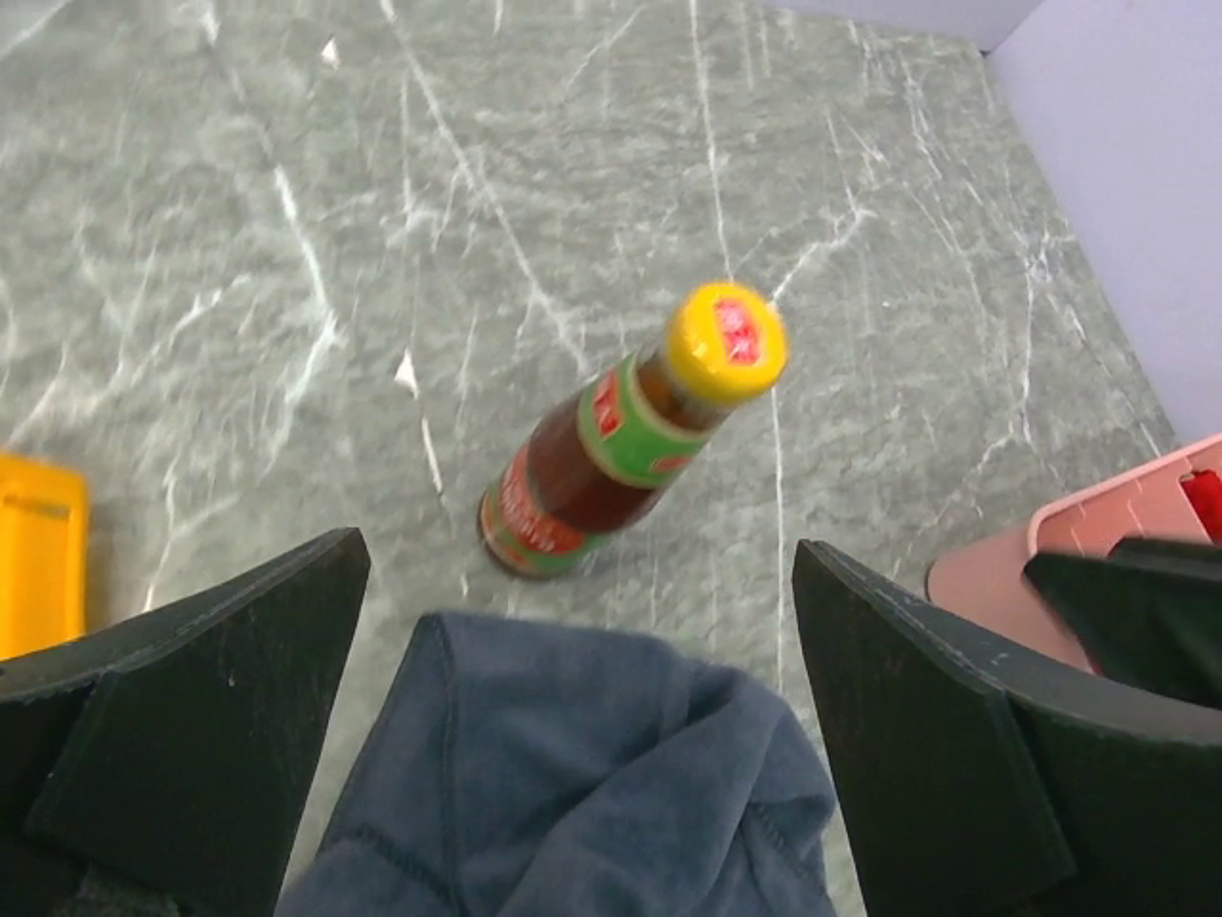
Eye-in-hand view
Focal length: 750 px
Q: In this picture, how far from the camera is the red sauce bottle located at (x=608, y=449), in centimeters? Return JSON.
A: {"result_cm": 23.3}
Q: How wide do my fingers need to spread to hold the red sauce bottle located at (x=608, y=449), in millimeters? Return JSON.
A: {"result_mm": 41}
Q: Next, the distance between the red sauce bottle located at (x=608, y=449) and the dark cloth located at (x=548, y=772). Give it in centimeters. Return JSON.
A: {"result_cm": 15.8}
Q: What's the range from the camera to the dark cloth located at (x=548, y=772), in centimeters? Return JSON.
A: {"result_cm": 31.3}
